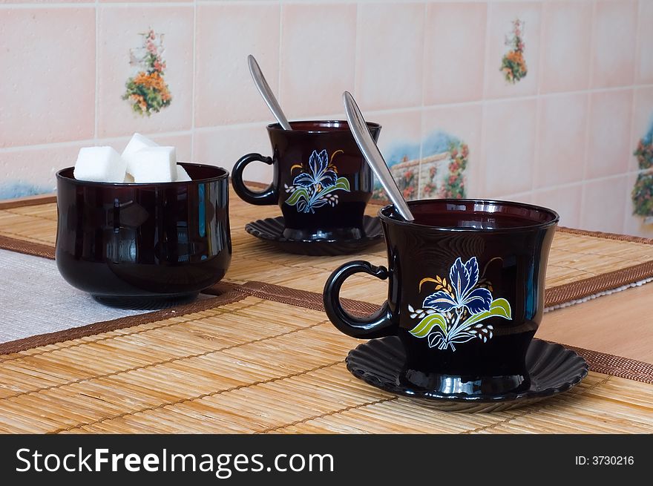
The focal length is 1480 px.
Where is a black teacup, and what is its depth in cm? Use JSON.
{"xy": [457, 291], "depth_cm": 83.9}
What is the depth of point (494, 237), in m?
0.835
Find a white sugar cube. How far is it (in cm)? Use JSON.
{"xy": [99, 165], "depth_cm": 100.8}
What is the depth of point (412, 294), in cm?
85.3
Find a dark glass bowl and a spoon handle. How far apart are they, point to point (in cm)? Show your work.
Dark glass bowl: pixel (144, 236), depth ≈ 100.2 cm
Spoon handle: pixel (375, 155), depth ≈ 89.4 cm
Gap across the image ≈ 16.0 cm
Depth gap = 100.2 - 89.4 = 10.8 cm
Total distance = √(gap across the image² + depth gap²) = √(16.0² + 10.8²) = 19.3 cm
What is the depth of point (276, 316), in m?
1.011
